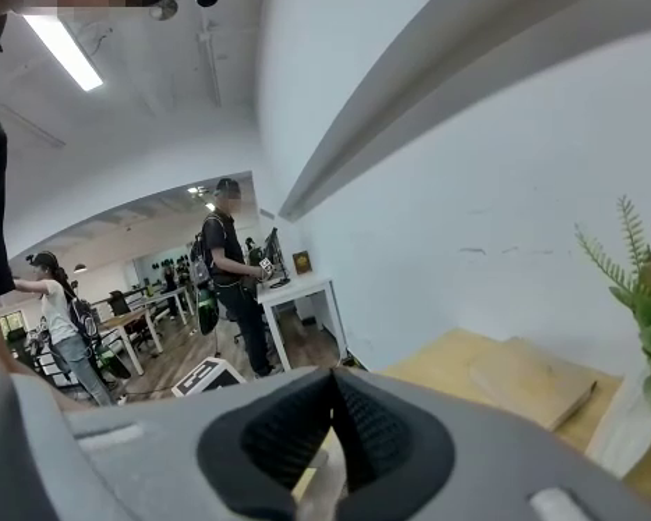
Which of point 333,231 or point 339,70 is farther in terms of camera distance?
point 333,231

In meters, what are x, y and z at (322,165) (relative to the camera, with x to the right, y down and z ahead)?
(-0.018, -0.538, 1.128)

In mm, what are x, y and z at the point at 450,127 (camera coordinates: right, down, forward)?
(323, -348, 444)

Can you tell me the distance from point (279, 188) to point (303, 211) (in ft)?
1.064

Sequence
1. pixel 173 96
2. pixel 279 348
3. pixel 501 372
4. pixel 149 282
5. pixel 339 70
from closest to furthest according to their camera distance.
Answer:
pixel 501 372, pixel 339 70, pixel 279 348, pixel 173 96, pixel 149 282

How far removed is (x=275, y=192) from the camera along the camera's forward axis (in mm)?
2350

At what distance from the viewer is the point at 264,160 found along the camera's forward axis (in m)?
2.660

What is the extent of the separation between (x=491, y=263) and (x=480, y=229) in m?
0.093

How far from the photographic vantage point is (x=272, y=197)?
272.6 centimetres

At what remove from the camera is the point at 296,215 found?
2.365 meters

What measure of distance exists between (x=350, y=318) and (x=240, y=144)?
2618mm

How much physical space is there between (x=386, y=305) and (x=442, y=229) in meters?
0.533

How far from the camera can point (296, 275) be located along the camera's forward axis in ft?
7.346

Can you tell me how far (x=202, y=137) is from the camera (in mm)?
2384

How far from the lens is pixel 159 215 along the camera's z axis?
13.495ft

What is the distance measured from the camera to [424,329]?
759 millimetres

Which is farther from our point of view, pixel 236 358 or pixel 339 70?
pixel 236 358

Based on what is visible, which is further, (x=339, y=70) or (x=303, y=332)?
(x=303, y=332)

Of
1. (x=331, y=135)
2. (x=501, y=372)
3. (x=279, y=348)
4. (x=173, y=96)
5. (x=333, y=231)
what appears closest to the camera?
(x=501, y=372)

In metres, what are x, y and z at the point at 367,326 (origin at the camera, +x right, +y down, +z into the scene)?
(0.263, 0.420, 1.283)

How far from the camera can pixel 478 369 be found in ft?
1.136

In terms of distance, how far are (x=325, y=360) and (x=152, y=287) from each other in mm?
4864

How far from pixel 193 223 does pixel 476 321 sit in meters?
5.289
